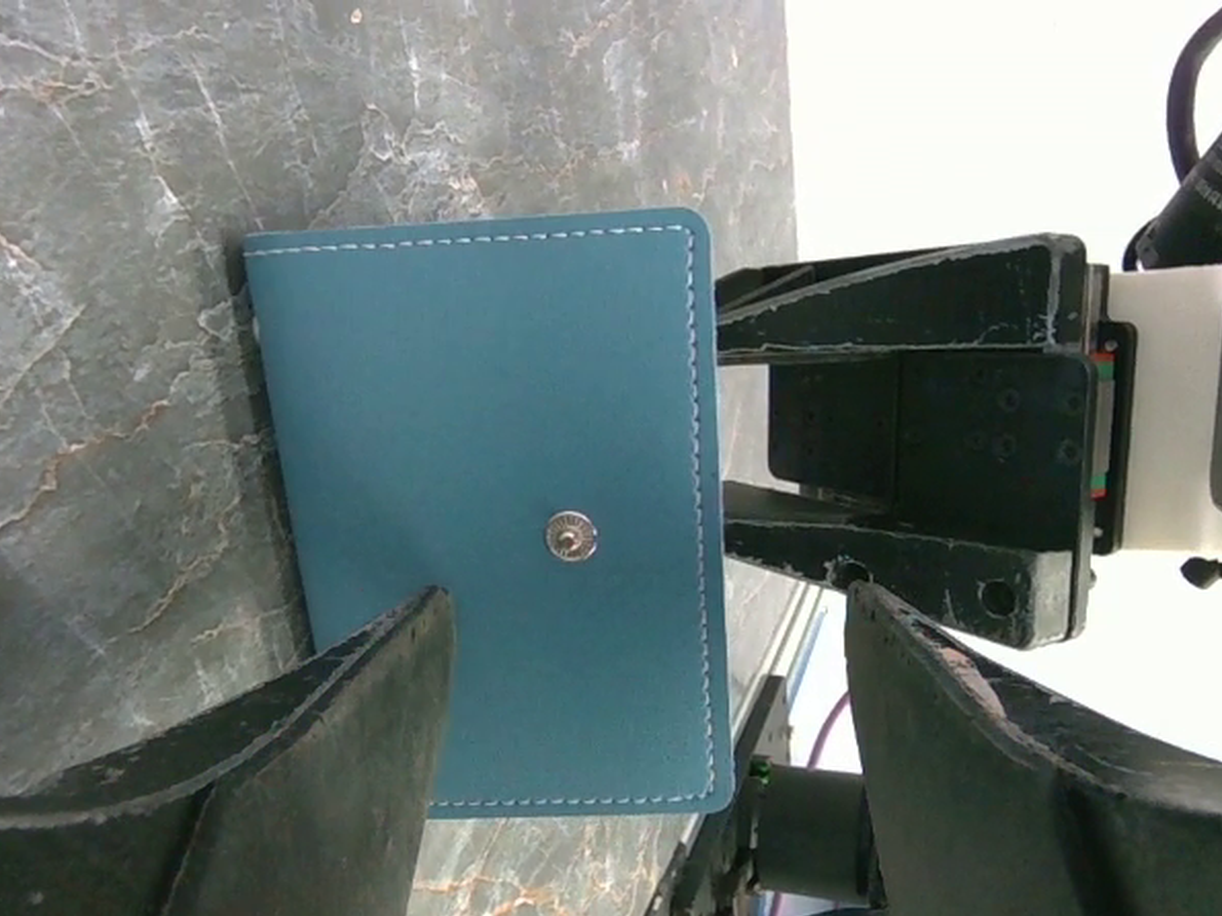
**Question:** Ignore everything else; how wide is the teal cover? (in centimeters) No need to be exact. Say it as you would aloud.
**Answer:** Seven centimetres

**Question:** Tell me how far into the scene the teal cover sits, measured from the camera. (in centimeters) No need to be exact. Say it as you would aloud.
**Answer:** Fourteen centimetres

